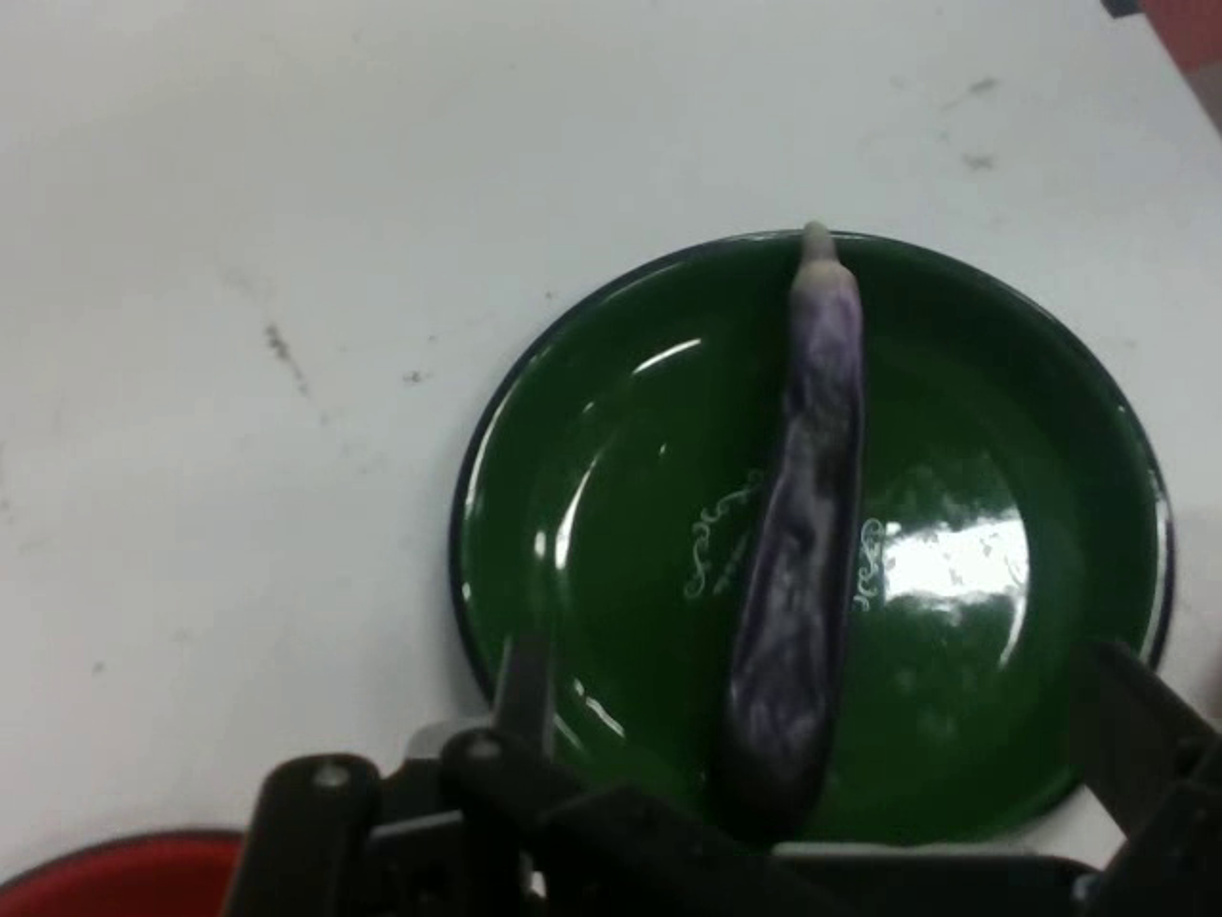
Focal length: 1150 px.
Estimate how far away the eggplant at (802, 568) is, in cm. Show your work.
Physical span ≈ 18.4 cm
Edge pixels: (758, 837), (851, 273)
Span in the image = √((851 − 758)² + (837 − 273)²) = 572 px
Depth = focal length × physical span / span in the image = 1150 × 18.4 / 572 = 37.0 cm
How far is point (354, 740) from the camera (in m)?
0.387
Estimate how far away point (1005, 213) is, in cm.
45.1
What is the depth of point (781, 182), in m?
0.471
